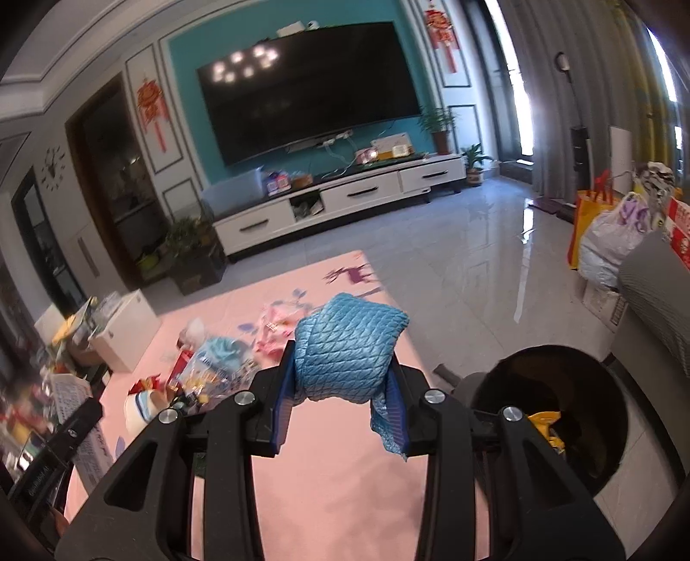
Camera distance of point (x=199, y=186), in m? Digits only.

1.89

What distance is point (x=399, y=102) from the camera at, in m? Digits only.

1.78

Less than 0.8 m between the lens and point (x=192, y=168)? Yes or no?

No.

